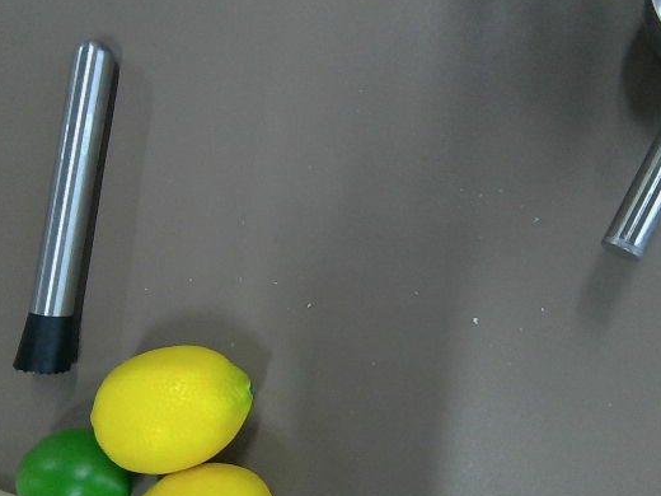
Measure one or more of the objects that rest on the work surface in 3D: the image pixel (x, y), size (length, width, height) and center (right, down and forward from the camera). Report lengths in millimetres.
yellow lemon: [164, 410]; [78, 63, 59]; [-82, 86, 339] mm
metal muddler: [50, 341]; [203, 26, 26]; [-160, -26, 377] mm

